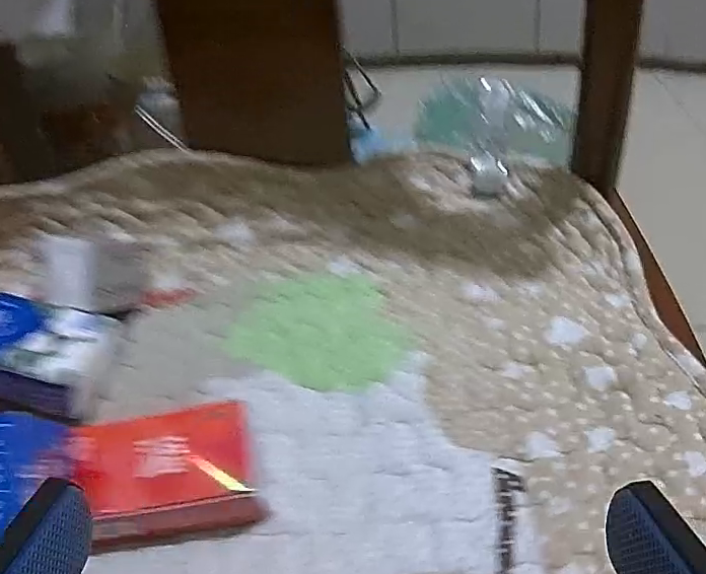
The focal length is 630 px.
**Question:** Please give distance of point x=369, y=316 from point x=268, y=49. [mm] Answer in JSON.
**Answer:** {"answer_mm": 146}

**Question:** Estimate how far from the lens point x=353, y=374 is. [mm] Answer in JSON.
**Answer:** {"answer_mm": 266}

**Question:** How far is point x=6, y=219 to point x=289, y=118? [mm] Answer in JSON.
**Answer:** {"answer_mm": 185}

